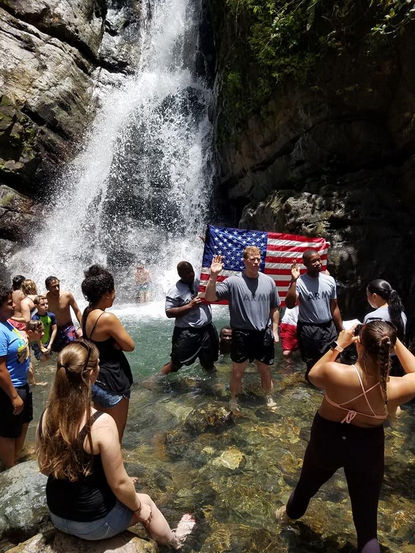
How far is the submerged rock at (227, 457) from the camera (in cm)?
410.2
